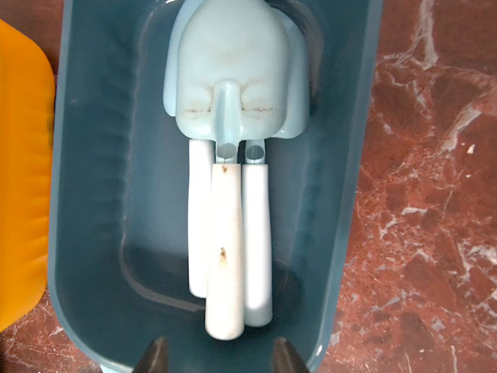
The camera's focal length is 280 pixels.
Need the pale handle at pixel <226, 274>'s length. 10.2 centimetres
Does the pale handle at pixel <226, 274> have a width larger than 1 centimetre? yes
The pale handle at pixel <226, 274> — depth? 17.5 centimetres
